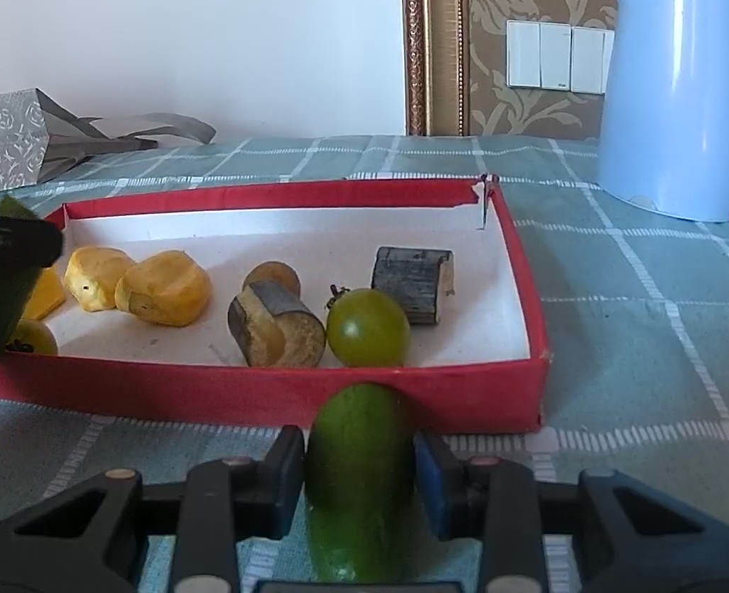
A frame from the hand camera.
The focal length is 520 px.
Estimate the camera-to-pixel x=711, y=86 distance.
34.0 centimetres
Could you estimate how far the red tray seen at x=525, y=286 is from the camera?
22.7 centimetres
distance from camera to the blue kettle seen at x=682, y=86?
35.3 centimetres
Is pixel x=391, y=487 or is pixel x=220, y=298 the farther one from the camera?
pixel x=220, y=298
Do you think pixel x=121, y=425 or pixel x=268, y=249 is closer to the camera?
pixel x=121, y=425
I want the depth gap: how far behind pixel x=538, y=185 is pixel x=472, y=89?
21.1 centimetres
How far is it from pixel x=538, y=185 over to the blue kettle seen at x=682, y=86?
16.0 centimetres
